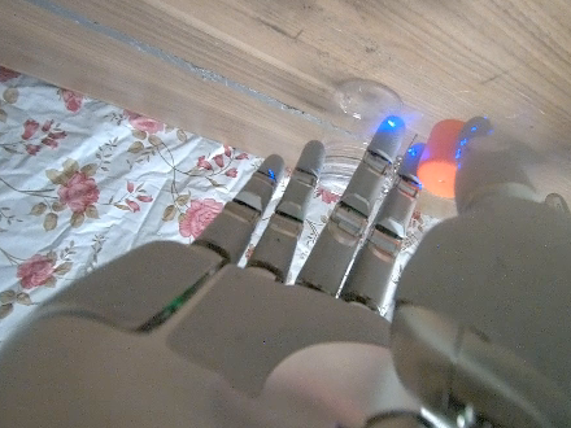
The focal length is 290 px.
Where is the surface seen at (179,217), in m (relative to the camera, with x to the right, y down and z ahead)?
(-0.188, 0.006, 0.574)

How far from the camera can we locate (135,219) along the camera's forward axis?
558 millimetres

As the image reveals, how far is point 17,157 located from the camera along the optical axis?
0.525 meters

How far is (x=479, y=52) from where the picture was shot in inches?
7.25

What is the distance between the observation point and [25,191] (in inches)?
20.68

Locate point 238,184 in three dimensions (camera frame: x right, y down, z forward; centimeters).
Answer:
(-8.8, -5.3, 60.1)

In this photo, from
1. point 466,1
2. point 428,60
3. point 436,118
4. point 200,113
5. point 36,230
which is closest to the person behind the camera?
point 466,1

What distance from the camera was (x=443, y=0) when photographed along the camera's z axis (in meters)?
0.159

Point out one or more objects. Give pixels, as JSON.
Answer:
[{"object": "orange cap", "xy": [443, 173]}]

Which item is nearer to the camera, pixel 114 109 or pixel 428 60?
pixel 428 60

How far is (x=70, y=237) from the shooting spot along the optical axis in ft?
1.758

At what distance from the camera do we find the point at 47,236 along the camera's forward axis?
1.736 ft

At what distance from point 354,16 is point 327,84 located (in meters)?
0.089

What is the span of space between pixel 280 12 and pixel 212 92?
18.5cm

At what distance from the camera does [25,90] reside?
1.732ft

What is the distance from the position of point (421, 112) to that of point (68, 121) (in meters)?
0.549

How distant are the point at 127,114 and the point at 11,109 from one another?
151 millimetres

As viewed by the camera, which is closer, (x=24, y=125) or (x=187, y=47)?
(x=187, y=47)
